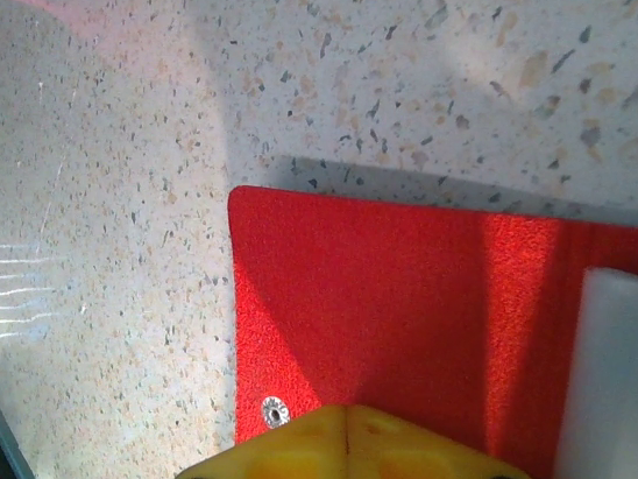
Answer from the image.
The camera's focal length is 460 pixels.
Query: What's the z-distance of the card holder @ (376, 290) from the camera? I need it in mm.
Result: The depth is 83 mm.
Query: Estimate depth: the spot at pixel (19, 439). I need it in mm.
Result: Roughly 316 mm.
Query: camera to the spot at pixel (134, 315) distance pls
I need it in mm.
Result: 174 mm.
Query: Between the spot at pixel (346, 78) and the spot at pixel (561, 302), which is nearer the lens?
Result: Should be the spot at pixel (561, 302).
Query: How far into the scene is the spot at pixel (275, 332), counting from the camera? I need it in mm.
Result: I'd say 104 mm.
